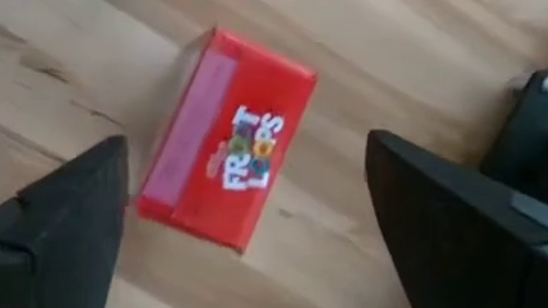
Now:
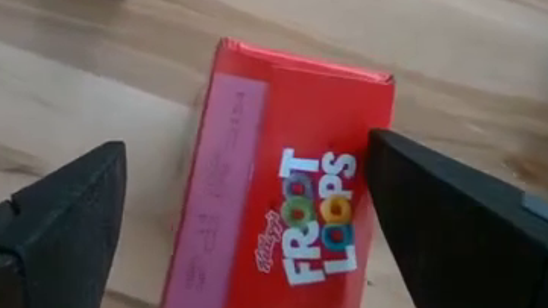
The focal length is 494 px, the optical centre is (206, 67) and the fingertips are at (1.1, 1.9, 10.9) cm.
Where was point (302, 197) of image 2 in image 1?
[243, 138]
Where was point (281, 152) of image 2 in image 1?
[237, 107]
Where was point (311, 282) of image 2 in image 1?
[237, 189]
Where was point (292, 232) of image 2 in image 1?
[232, 157]
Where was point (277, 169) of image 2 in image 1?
[232, 117]
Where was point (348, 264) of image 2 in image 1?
[262, 183]
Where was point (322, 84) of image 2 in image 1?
[272, 71]
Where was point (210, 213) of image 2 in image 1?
[185, 134]
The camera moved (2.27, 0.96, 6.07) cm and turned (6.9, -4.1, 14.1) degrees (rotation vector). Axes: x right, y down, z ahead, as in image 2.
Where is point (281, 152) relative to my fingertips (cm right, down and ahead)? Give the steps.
In image 1: (237, 107)
Lens distortion: small
With the camera's turn undone = (237, 107) rotated by (-6.9, 4.1, -14.1) degrees = (290, 154)
Parallax in x = 290 - 281 = 9 px, too small to triangulate
Depth by eye: about 11.1 cm
Right of the camera = (x - centre x) * depth / focal length = (281 - 206) * 11.1 / 494 = 1.7 cm
Down from the camera = (y - centre y) * depth / focal length = (152 - 67) * 11.1 / 494 = 1.9 cm
Offset = (right, down, depth) - fingertips = (1.7, 1.9, 11.1) - (1.1, 1.9, 10.9) = (0.6, 0.0, 0.2) cm
Between the fingers? yes
